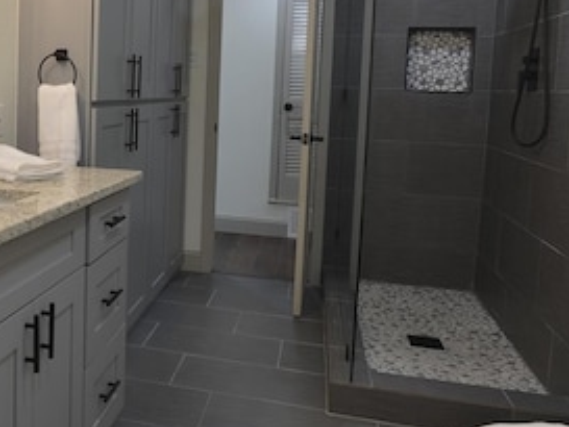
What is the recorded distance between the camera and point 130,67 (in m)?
2.64

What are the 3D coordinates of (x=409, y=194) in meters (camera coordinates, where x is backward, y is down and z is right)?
(-4.08, -0.14, 0.73)

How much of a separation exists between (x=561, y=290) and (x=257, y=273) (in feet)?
6.39

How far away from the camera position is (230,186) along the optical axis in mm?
5458

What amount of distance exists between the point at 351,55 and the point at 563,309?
1.86 metres

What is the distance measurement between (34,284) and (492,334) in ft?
8.80

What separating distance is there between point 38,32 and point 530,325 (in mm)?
2566

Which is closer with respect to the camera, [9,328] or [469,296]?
[9,328]

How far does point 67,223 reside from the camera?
157 centimetres

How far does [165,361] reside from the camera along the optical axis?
2.82 m

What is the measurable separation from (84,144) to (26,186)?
66cm

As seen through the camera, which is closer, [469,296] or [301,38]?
[469,296]

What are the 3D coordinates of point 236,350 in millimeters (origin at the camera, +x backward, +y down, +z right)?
(-3032, 651, -257)

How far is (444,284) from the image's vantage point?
164 inches

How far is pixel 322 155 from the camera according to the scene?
4.05 m

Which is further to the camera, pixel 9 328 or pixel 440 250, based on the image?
pixel 440 250

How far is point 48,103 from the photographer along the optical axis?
7.06ft

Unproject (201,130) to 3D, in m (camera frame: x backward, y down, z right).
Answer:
(-3.95, -0.56, -0.56)

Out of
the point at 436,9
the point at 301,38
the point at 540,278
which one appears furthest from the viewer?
the point at 301,38

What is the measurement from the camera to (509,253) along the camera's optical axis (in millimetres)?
3503

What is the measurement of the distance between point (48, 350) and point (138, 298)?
159 centimetres

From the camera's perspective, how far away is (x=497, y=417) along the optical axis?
8.40ft

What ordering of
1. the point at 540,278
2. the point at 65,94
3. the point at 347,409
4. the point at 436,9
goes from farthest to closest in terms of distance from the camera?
the point at 436,9 > the point at 540,278 > the point at 347,409 > the point at 65,94
